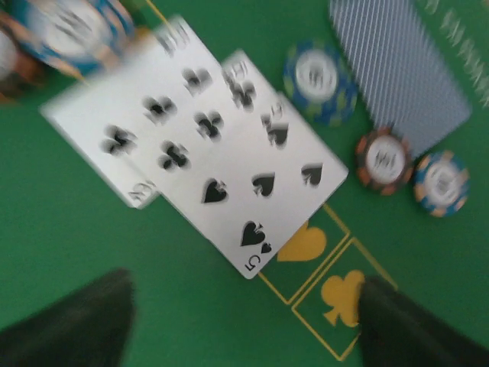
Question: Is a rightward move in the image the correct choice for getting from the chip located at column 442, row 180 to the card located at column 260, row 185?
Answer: No.

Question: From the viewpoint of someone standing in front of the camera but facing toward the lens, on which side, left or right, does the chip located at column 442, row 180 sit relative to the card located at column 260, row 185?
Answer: Left.

